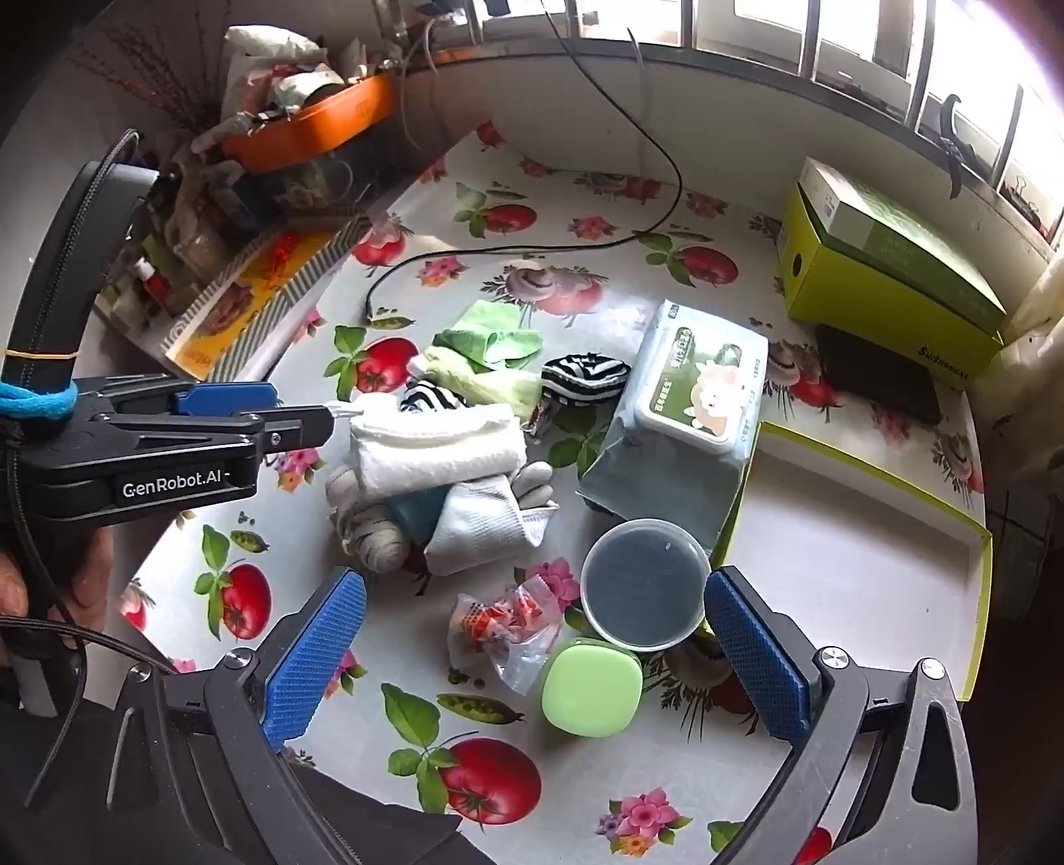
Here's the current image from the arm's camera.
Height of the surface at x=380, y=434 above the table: 8.7 centimetres
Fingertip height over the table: 14.1 centimetres
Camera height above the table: 27.2 centimetres
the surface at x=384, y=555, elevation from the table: 3.3 centimetres
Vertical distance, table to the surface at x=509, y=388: 3.7 centimetres
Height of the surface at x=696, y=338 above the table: 6.5 centimetres
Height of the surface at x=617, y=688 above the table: 6.1 centimetres
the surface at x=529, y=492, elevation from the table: 3.6 centimetres
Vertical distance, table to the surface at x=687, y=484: 4.7 centimetres
